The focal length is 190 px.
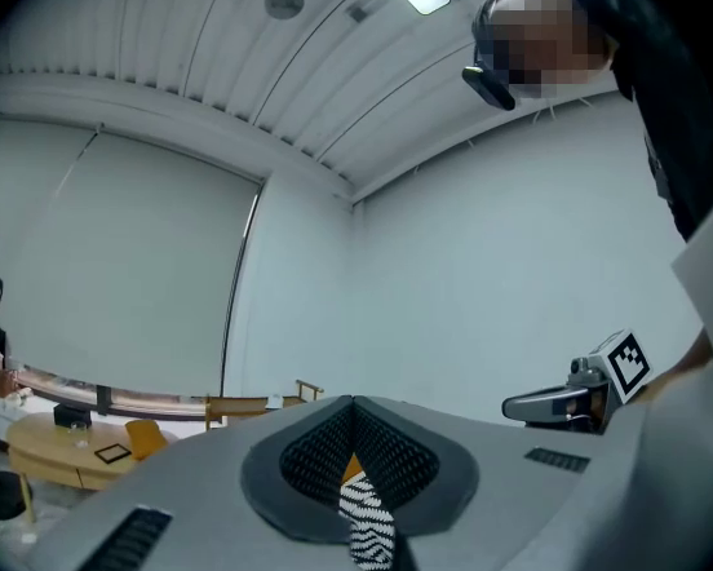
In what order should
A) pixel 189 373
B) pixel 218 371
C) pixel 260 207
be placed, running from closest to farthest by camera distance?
pixel 189 373
pixel 218 371
pixel 260 207

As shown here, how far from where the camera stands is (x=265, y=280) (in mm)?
1387

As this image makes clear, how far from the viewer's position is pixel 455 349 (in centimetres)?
115.8

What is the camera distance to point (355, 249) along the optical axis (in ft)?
6.731

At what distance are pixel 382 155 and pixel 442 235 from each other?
106.2 centimetres

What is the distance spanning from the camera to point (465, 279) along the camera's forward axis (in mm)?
1233

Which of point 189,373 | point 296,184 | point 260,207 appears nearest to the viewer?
point 189,373

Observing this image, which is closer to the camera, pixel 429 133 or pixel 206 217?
pixel 206 217

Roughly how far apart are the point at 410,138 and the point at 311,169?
98.2 cm

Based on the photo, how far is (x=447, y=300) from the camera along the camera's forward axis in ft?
4.220

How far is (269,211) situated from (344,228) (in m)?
0.832

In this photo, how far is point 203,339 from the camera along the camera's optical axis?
3.687ft

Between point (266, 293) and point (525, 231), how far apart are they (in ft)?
6.010

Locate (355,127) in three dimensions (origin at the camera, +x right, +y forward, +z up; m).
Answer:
(-0.002, 1.497, 1.419)

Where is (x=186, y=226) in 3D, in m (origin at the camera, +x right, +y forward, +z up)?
(-1.263, 1.162, 0.463)

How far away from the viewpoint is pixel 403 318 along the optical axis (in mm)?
1488

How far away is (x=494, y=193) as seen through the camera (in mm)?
1206

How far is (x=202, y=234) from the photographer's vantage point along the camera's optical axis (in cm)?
124.0

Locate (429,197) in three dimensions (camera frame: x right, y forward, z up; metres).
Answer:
(0.642, 1.603, 0.789)

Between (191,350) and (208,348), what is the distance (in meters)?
0.119

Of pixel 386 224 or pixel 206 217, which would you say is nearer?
pixel 206 217

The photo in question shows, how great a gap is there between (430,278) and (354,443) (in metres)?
1.450
